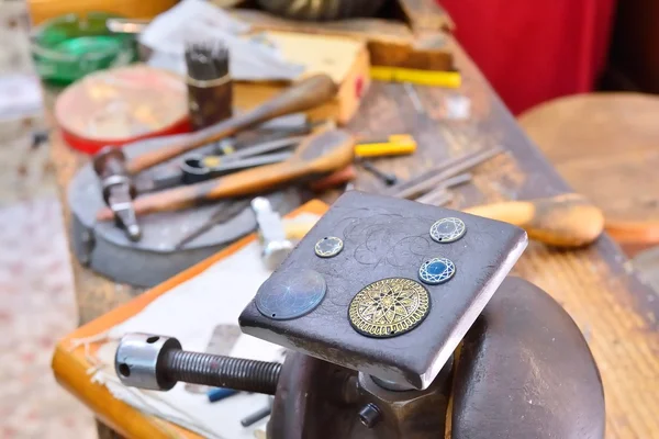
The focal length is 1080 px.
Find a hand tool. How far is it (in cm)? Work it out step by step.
Location: (255, 178)
Opposite edges: (99, 220), (354, 145)
Span in pixels = sqrt((354 - 99)^2 + (220 - 145)^2) = 266 px
True span: about 21.6 cm
Distance = focal length * true span / span in pixels = 1080 * 21.6 / 266 = 87.7 cm
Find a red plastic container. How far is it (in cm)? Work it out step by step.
Location: (122, 108)
Opposite edges: (56, 119), (186, 97)
Span in pixels = sqrt((186 - 56)^2 + (119 - 97)^2) = 132 px
True span: about 12.1 cm
Distance = focal length * true span / span in pixels = 1080 * 12.1 / 132 = 99.0 cm
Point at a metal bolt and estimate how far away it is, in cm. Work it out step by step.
Location: (187, 367)
Opposite edges: (116, 356), (277, 380)
Span in pixels = sqrt((277 - 116)^2 + (380 - 356)^2) = 163 px
True span: about 10.2 cm
Distance = focal length * true span / span in pixels = 1080 * 10.2 / 163 = 67.6 cm
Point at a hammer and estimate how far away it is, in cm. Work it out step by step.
Location: (201, 137)
Opposite edges: (104, 192), (331, 78)
Span in pixels = sqrt((331 - 104)^2 + (192 - 78)^2) = 254 px
True span: about 21.4 cm
Distance = focal length * true span / span in pixels = 1080 * 21.4 / 254 = 91.0 cm
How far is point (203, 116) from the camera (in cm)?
96.7
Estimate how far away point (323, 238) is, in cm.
65.7
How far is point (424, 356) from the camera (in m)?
0.59
